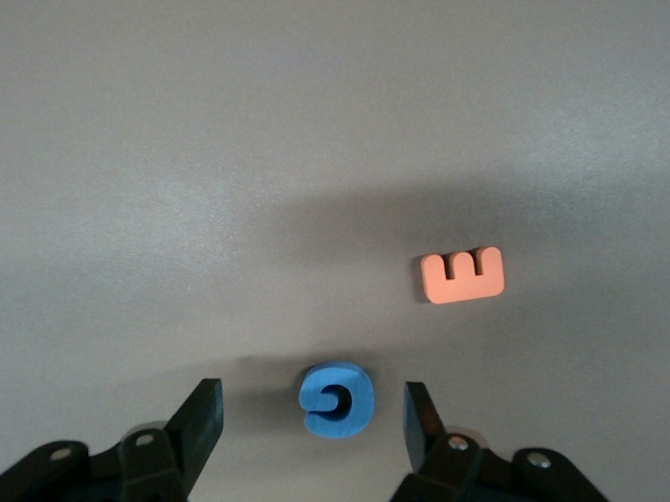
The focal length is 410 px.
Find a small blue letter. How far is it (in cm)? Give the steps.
Pixel: (336, 397)
Opposite edges: (298, 399), (374, 399)
Size in pixels = 374 − 298 = 76 px
Real size ≈ 3.2 cm
Distance from the camera = focal length × real size / size in pixels = 410 × 3.2 / 76 = 17.3 cm
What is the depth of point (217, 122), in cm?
16.9
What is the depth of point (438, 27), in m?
0.166
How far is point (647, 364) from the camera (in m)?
0.176
